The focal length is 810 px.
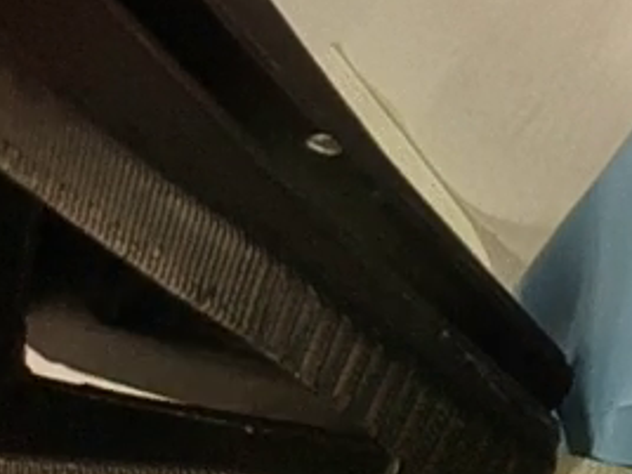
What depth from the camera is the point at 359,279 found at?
73 millimetres

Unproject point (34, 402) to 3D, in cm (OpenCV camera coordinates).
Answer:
(-3.1, 1.9, 8.6)

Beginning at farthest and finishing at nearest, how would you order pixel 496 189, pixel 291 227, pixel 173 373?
1. pixel 496 189
2. pixel 173 373
3. pixel 291 227

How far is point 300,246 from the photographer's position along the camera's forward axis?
71 mm

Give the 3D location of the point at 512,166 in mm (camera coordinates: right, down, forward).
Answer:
(53, -19, 214)

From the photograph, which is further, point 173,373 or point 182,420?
point 173,373

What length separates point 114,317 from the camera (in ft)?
0.362

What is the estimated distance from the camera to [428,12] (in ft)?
0.837

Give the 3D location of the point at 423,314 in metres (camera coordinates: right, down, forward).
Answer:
(0.010, 0.007, 0.074)

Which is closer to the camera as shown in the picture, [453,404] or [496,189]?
[453,404]

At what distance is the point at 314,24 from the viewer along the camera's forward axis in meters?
0.291

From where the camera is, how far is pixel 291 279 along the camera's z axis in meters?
0.070

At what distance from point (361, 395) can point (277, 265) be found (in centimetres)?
1.5

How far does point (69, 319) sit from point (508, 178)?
0.447 ft

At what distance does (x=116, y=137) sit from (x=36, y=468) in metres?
0.039

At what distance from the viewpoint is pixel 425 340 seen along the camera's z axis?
0.073 meters

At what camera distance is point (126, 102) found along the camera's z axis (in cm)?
6.6

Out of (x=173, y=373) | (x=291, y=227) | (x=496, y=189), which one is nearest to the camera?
(x=291, y=227)

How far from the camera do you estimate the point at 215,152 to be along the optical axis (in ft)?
0.228

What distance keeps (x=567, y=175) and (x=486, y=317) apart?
0.124 meters

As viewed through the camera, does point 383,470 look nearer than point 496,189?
Yes

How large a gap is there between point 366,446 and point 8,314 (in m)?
0.041

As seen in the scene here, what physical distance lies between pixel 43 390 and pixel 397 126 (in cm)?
17.7
